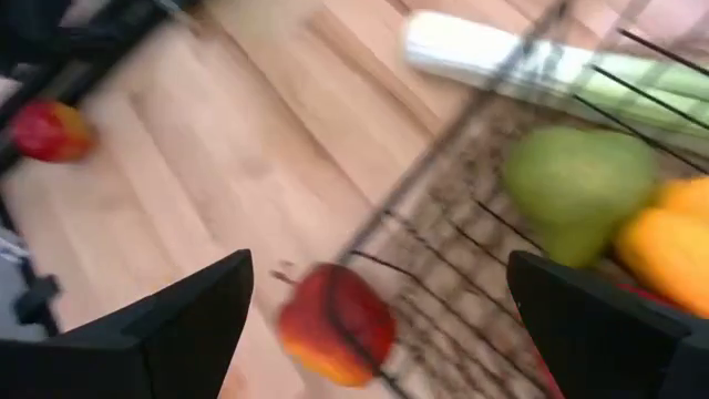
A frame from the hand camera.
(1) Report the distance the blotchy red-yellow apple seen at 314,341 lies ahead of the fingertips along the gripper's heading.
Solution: 9.1 cm.
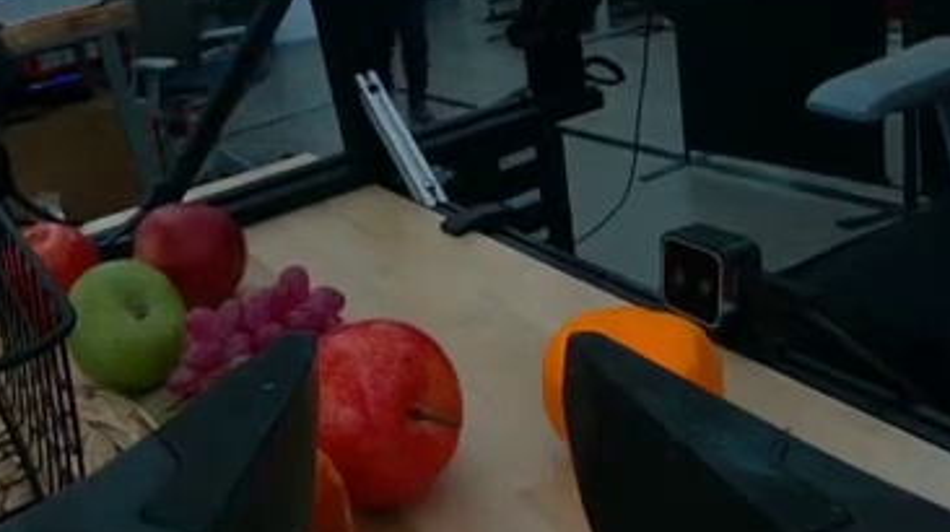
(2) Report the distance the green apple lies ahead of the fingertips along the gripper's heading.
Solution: 37.1 cm.
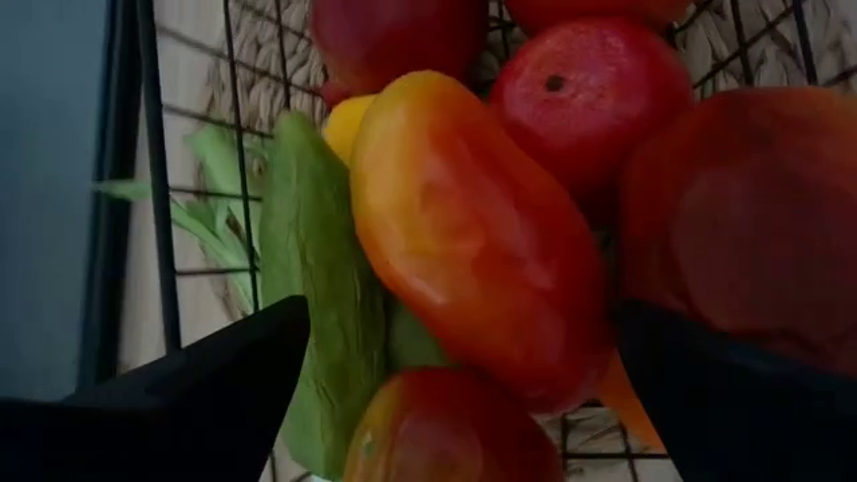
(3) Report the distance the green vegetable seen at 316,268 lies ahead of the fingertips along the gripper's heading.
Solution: 2.4 cm.
